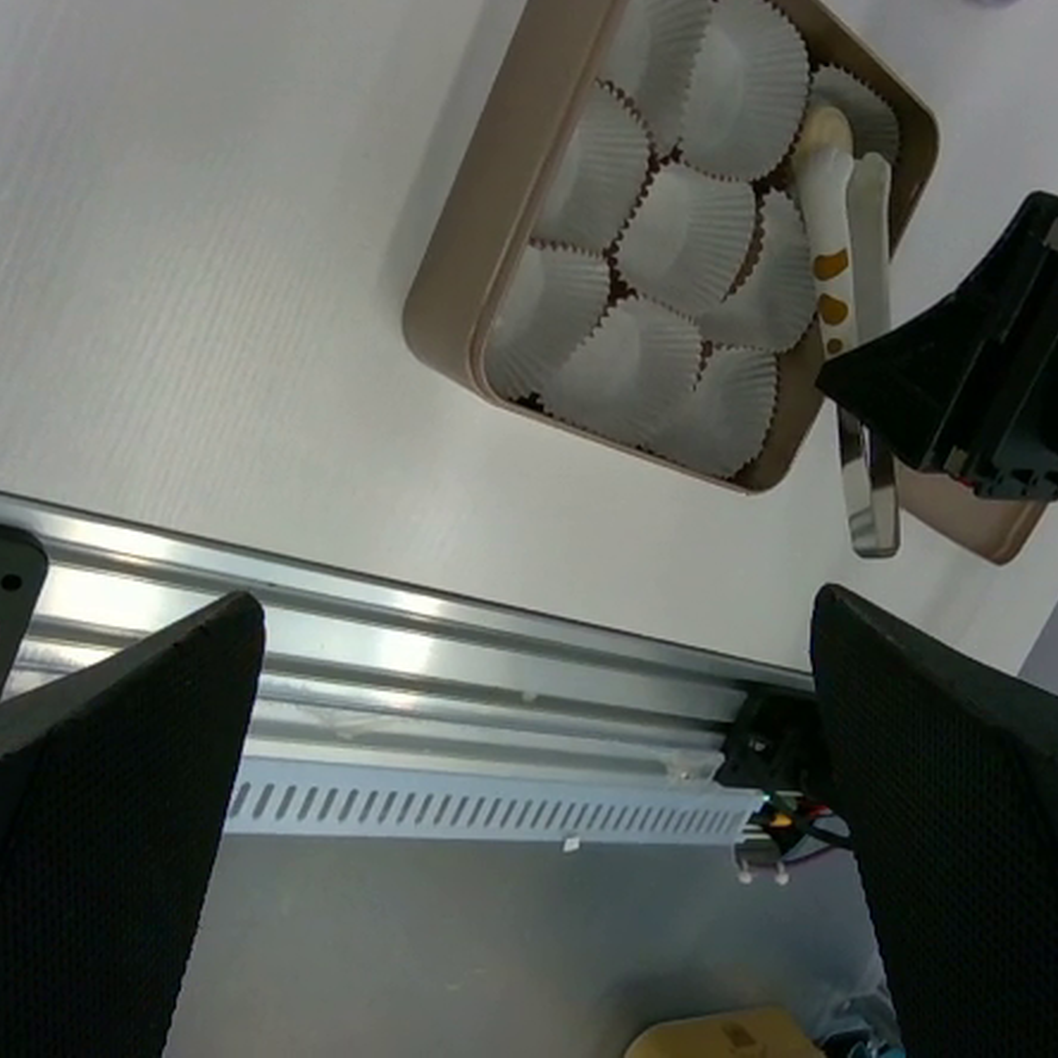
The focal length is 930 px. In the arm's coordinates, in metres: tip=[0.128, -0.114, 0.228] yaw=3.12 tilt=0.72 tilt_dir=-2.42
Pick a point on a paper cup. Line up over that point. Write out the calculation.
Paper cup: at (749, 86)
Going straight down, the gripper lands at: (188, 327)
Error right in the image ~ 0.237 m
Error up in the image ~ 0.075 m
Image right, in the arm's axes = (cos(yaw), sin(yaw)) = (cos(3.12), sin(3.12)) = (-1.000, 0.022)
Image up, in the arm's axes = (-sin(yaw), cos(yaw)) = (-0.022, -1.000)
Move = error right * image right + error up * image up = 0.237 * (-1.000, 0.022) + 0.075 * (-0.022, -1.000) = (-0.239, -0.070) m
Target = tip + move = (0.128, -0.114) + (-0.239, -0.070) = (-0.111, -0.184) m
Length of the move = sqrt((-0.239)**2 + (-0.070)**2) = 0.249 m
Lined up already (within 0.02 m)? 0.249 >= 0.02, so no
